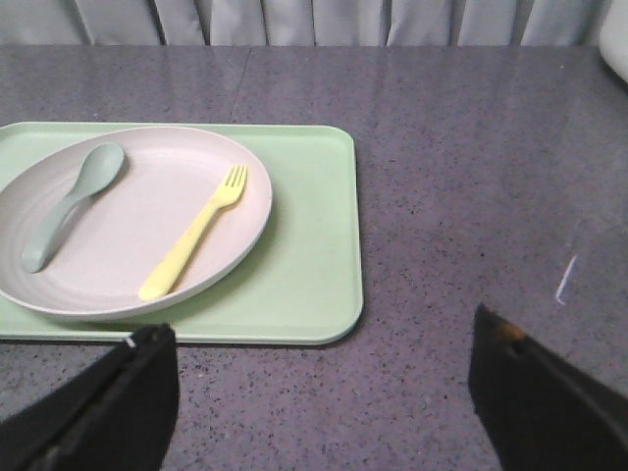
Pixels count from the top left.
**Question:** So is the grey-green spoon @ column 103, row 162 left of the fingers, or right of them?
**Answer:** Left

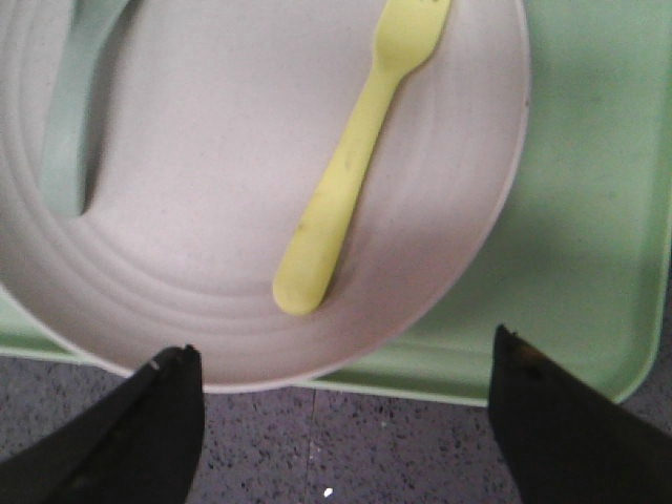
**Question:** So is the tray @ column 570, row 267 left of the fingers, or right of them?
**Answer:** Right

